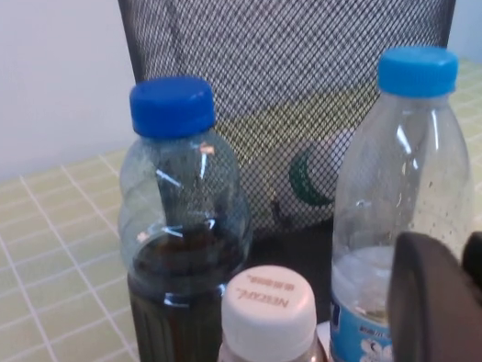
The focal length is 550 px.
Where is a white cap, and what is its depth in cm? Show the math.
Position in the image: (267, 315)
Endpoints: (222, 315), (315, 315)
Size in pixels = 315 - 222 = 93 px
Actual size: about 3.1 cm
Depth = focal length * actual size / size in pixels = 550 * 3.1 / 93 = 18.3 cm
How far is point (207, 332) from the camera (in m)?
0.29
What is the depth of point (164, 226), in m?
0.27
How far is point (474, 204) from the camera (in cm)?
54.1
